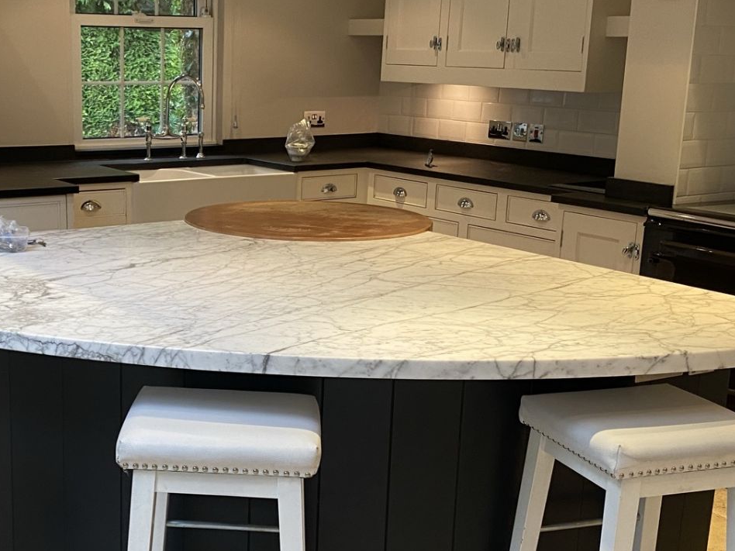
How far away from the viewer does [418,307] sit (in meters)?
2.41

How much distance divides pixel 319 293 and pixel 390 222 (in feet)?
3.18

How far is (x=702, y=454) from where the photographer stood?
2.12 m

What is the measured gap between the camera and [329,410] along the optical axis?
2.32 meters

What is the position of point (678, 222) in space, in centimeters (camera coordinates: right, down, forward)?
(112, -19, 422)

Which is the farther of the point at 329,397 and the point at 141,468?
the point at 329,397

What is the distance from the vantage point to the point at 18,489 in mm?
2458

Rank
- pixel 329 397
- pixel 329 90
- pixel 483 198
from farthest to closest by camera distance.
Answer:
pixel 329 90
pixel 483 198
pixel 329 397

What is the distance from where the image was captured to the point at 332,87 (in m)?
6.27

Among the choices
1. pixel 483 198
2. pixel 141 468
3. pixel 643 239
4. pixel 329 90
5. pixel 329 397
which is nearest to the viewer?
pixel 141 468

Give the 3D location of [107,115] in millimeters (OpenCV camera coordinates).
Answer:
(-1307, -810, 5461)

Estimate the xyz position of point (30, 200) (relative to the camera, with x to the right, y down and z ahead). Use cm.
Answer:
(-133, -30, 425)

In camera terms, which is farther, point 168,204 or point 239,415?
point 168,204

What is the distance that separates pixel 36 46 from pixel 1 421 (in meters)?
3.07

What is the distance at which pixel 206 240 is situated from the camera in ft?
10.1

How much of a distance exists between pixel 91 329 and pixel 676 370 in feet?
3.57

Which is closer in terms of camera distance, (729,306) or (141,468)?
(141,468)

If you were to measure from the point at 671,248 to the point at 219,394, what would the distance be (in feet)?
8.18

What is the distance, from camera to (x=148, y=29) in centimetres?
556

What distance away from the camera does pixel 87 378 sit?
2.36 metres

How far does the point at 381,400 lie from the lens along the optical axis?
2.33 meters

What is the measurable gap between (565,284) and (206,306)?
923 mm

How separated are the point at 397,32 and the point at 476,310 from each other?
378cm
